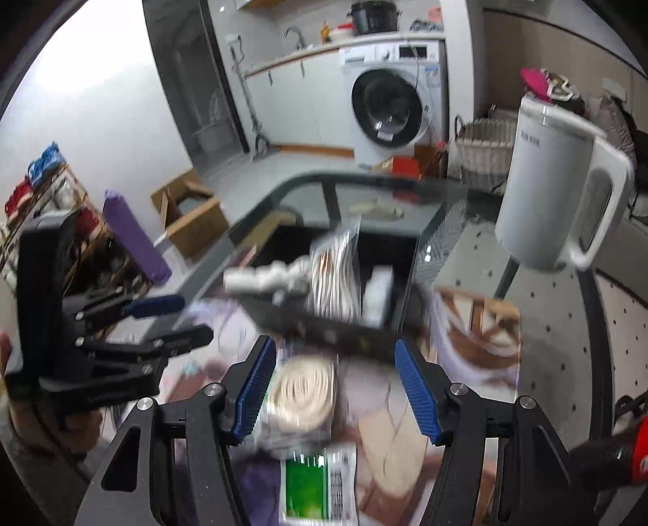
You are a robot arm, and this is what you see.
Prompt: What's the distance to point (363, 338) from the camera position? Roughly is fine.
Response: About 21 cm.

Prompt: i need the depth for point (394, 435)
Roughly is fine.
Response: About 19 cm.

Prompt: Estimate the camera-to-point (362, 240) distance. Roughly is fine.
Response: About 28 cm.

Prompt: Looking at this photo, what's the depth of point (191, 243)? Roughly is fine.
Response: About 118 cm.

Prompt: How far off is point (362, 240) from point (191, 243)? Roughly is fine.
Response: About 122 cm.

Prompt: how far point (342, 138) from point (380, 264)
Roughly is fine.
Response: About 164 cm.

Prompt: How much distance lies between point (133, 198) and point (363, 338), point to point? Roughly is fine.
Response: About 156 cm.

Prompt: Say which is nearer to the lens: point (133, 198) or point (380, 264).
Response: Point (380, 264).

